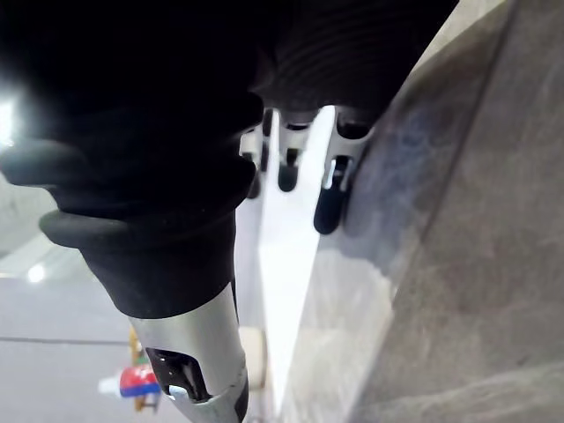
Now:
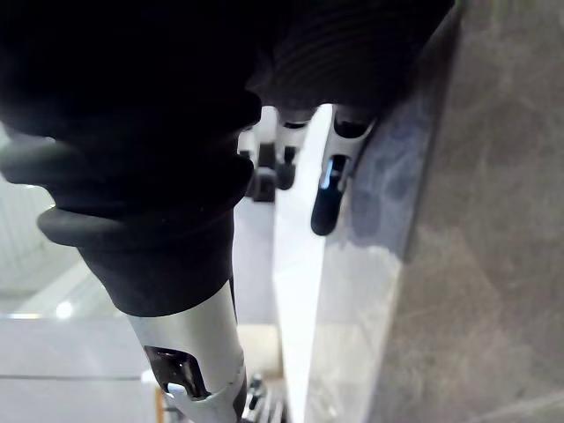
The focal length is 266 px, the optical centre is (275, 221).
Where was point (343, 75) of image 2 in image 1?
on the gripper
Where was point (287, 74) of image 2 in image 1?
on the gripper
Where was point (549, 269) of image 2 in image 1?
out of view
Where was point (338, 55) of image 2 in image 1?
on the gripper
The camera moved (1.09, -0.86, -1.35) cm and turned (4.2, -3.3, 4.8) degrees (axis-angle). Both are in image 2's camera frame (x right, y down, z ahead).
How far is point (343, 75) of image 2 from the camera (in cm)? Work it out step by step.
Same point in image 1: it moves with the camera, so can't triangulate
Depth by eye ≈ 7.0 cm
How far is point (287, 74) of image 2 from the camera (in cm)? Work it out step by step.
Same point in image 1: it moves with the camera, so can't triangulate
Depth by eye ≈ 6.9 cm
